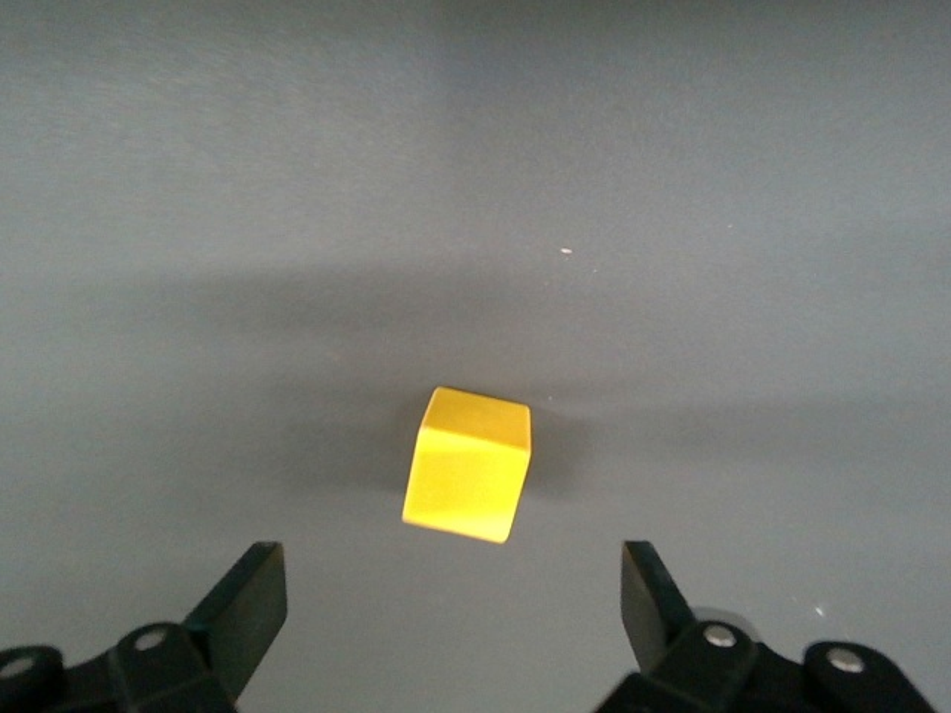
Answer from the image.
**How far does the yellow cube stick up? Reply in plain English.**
It's 2.4 inches tall.

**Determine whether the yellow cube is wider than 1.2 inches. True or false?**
True

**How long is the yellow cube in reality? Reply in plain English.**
2.6 inches end to end.

